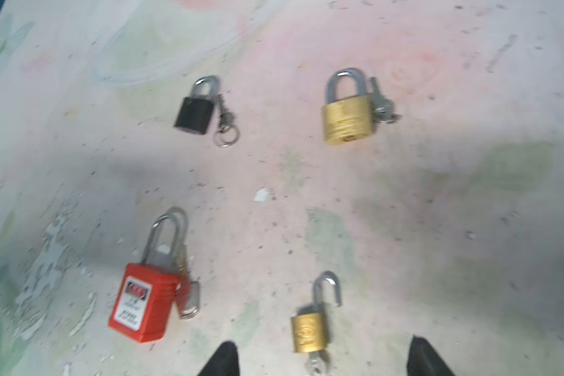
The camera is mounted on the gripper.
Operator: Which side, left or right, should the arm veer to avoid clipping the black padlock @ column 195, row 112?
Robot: right
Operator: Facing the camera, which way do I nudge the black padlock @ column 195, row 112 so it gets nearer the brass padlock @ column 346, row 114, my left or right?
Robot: left
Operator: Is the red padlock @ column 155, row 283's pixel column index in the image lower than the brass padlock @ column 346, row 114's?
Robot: yes
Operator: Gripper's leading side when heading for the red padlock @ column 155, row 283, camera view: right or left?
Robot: left
